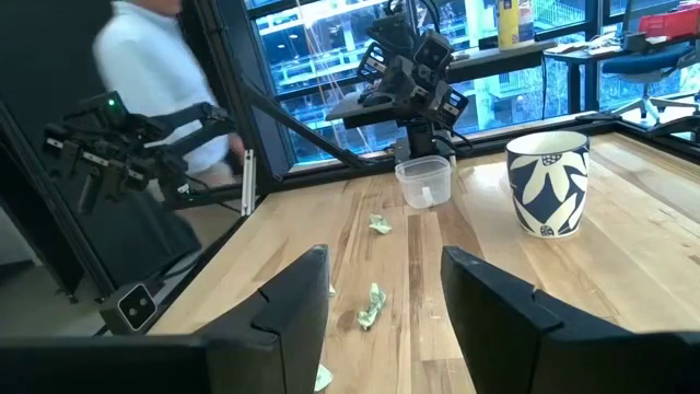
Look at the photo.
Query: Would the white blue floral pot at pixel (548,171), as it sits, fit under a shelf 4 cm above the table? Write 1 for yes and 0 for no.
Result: 0
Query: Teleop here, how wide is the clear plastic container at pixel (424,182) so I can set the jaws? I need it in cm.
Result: 7.4
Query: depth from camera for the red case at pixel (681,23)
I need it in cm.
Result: 176.9
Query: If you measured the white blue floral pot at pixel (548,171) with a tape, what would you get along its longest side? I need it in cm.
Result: 12.0
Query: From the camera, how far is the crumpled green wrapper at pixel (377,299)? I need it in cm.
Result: 37.1
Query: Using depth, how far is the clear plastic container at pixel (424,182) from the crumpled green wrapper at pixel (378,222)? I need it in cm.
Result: 9.1
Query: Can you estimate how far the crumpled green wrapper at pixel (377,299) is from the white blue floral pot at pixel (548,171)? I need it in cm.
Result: 22.5
